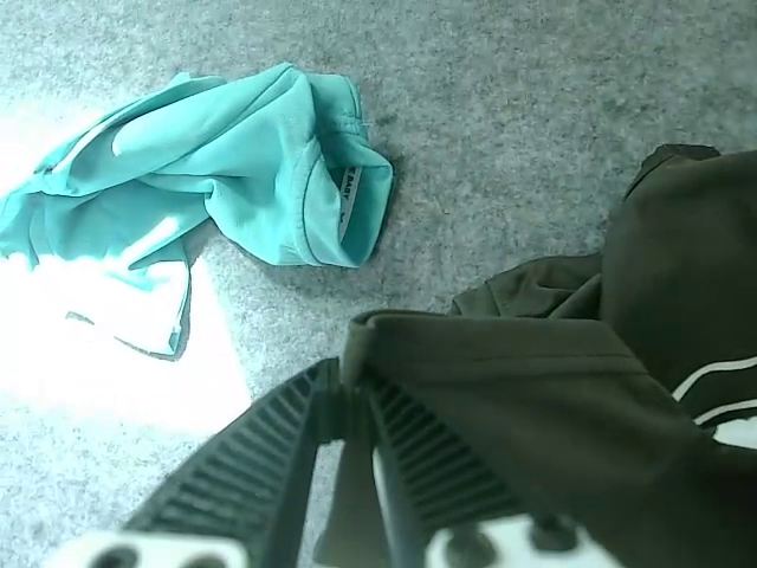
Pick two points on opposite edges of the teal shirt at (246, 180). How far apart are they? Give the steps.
Real size: about 19.6 cm
Endpoints: (45, 275), (364, 126)
Size in pixels = sqrt((364 - 45)^2 + (275 - 126)^2) = 352 px
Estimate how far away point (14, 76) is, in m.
0.368
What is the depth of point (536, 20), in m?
0.294
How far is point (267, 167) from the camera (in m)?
0.261
